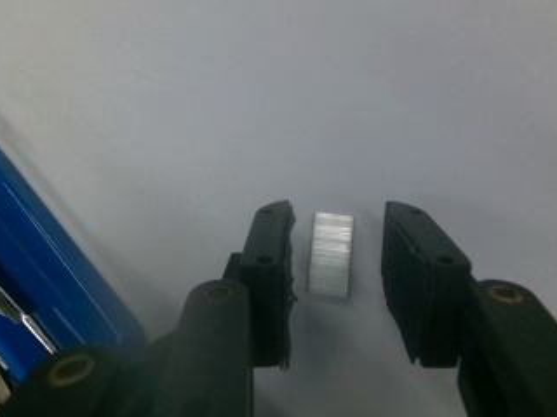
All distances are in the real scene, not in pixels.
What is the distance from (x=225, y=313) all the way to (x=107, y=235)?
7.9 centimetres

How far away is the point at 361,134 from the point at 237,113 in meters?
0.04

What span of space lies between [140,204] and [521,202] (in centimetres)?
12.2

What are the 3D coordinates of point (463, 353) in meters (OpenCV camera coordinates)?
(0.033, 0.026, 0.065)

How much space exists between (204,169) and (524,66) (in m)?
0.11

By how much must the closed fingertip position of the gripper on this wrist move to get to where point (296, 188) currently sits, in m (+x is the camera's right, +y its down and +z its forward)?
(-0.010, -0.013, 0.010)

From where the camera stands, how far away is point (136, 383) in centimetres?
5.9

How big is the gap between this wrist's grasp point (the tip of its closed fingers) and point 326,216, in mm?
7

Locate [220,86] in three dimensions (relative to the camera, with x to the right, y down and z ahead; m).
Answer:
(-0.020, -0.043, 0.133)

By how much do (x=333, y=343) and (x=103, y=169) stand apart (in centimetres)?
9.5

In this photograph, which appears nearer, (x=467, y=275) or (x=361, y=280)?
(x=467, y=275)

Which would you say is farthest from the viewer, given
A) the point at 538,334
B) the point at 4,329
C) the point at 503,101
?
the point at 503,101

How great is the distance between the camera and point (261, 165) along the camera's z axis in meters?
0.12

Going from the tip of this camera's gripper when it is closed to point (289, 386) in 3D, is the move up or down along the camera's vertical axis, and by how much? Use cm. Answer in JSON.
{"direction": "down", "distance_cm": 4.6}

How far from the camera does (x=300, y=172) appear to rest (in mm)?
123

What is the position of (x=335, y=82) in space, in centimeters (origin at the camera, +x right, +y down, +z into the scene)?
(1.9, -4.3, 12.8)

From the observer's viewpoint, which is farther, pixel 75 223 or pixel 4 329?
pixel 75 223

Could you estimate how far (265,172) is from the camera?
0.408 feet

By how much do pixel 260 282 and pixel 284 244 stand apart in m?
0.01

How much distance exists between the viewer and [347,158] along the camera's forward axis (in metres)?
0.12

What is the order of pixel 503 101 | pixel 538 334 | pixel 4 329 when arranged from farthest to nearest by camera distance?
pixel 503 101 → pixel 4 329 → pixel 538 334

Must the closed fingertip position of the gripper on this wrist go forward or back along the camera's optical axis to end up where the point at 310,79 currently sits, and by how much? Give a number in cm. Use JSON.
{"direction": "forward", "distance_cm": 1.8}

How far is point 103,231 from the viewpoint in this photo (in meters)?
0.13

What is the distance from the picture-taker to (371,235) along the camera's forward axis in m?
0.12

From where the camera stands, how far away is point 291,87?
0.13 meters

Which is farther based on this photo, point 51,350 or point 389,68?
point 389,68

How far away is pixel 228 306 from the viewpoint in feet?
0.22
